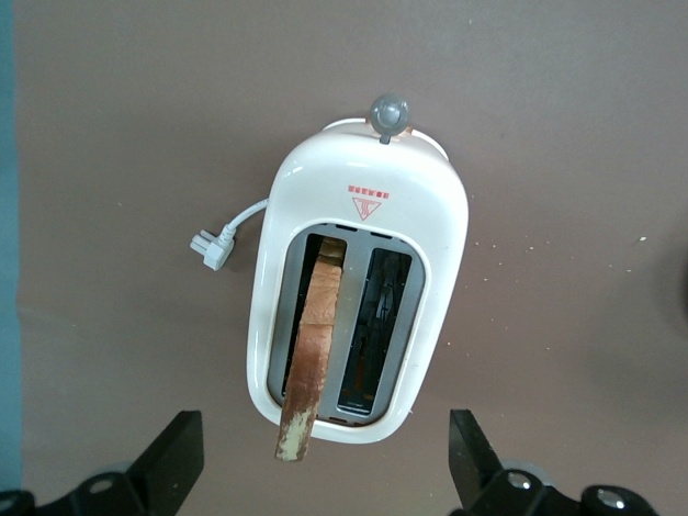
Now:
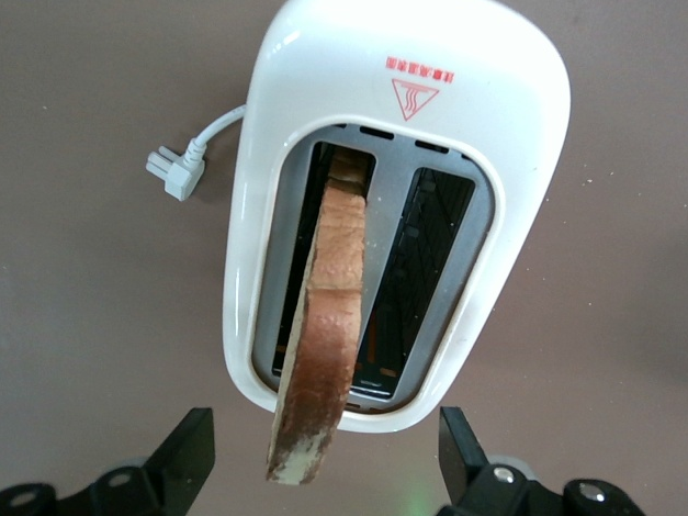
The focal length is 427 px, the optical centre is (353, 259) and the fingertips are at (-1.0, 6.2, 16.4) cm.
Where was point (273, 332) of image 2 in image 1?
[282, 364]
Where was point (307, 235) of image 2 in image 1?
[304, 293]
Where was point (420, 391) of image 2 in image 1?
[389, 407]
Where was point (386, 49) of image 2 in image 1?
[348, 180]
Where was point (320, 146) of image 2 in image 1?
[312, 236]
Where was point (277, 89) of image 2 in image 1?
[285, 202]
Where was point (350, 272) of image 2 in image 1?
[327, 314]
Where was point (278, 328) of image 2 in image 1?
[285, 361]
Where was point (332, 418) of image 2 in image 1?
[314, 401]
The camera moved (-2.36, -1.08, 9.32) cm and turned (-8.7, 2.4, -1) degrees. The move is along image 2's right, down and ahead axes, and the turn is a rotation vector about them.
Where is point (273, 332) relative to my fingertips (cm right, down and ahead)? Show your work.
Match in image 1: (282, 364)
Lens distortion: small
Without the rotation = (282, 364) rotated by (8.7, -2.4, 1) degrees = (264, 296)
Disparity in y = 296 - 332 = -36 px
Pixels from centre = 296 - 259 = 37 px
Depth = (focal length × move down - pixels from centre × move ahead) / disparity = (427 × (-1.08) - 37 × 9.32) / (-36) = (-461.16 - 344.84) / (-36) = -806 / (-36) = 22.4 cm
Right of the camera = (x - centre x) × depth / focal length = (273 - 353) × 22.4 / 427 = -4.2 cm
Down from the camera = (y - centre y) × depth / focal length = (332 - 259) × 22.4 / 427 = 3.8 cm
Offset = (right, down, depth) - fingertips = (-4.2, 3.8, 22.4) - (-1.0, 6.2, 16.4) = (-3.2, -2.4, 6.0) cm
Between the fingers? no
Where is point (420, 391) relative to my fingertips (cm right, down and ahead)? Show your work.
Match in image 1: (389, 407)
Lens distortion: small
Without the rotation = (389, 407) rotated by (8.7, -2.4, 1) degrees = (368, 338)
Disparity in y = 338 - 391 = -53 px
Pixels from centre = 338 - 259 = 79 px
Depth = (focal length × move down - pixels from centre × move ahead) / disparity = (427 × (-1.08) - 79 × 9.32) / (-53) = (-461.16 - 736.28) / (-53) = -1197.44 / (-53) = 22.6 cm
Right of the camera = (x - centre x) × depth / focal length = (420 - 353) × 22.6 / 427 = 3.5 cm
Down from the camera = (y - centre y) × depth / focal length = (391 - 259) × 22.6 / 427 = 7.0 cm
Offset = (right, down, depth) - fingertips = (3.5, 7.0, 22.6) - (-1.0, 6.2, 16.4) = (4.5, 0.8, 6.2) cm
Between the fingers? no
